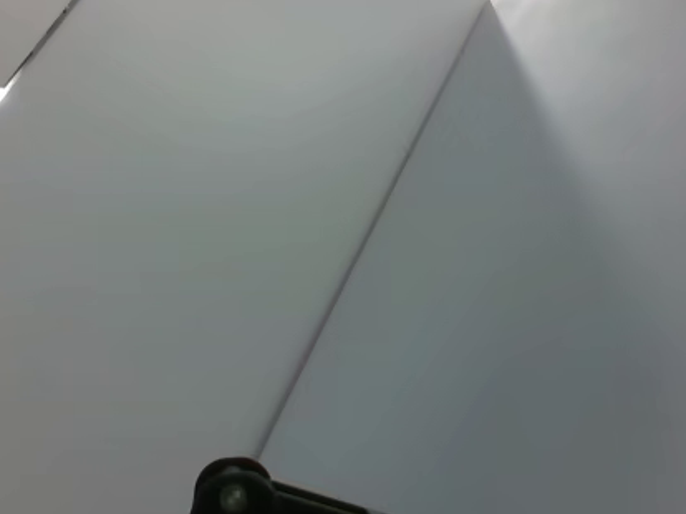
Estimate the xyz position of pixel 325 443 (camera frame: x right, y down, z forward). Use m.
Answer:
(-0.015, 0.156, 0.844)

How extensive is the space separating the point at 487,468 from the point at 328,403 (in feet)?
0.651

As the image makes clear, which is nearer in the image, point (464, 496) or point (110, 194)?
point (464, 496)

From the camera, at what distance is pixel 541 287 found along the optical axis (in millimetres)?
791

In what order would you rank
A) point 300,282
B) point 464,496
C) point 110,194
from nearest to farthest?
1. point 464,496
2. point 110,194
3. point 300,282

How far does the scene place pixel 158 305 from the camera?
842mm

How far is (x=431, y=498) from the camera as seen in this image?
2.403 ft

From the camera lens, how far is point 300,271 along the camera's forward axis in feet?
3.078

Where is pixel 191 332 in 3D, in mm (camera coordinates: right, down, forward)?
(-130, 65, 858)

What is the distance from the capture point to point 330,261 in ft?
3.148

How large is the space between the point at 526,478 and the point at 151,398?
0.316 meters

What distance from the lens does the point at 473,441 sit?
0.740 m

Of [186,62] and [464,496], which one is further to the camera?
[186,62]

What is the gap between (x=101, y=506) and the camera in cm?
79.0

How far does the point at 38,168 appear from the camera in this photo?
78.9 centimetres

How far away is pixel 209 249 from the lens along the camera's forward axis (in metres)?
0.879

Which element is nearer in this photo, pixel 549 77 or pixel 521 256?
pixel 521 256

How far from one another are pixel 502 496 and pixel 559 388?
0.282 ft

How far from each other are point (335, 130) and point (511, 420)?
36.8 cm

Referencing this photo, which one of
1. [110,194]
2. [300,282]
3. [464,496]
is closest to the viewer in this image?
[464,496]

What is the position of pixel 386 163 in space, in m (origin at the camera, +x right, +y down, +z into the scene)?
(0.044, -0.095, 1.014)

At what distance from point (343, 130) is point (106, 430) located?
0.373 m

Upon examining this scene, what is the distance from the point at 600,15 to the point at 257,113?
1.087ft
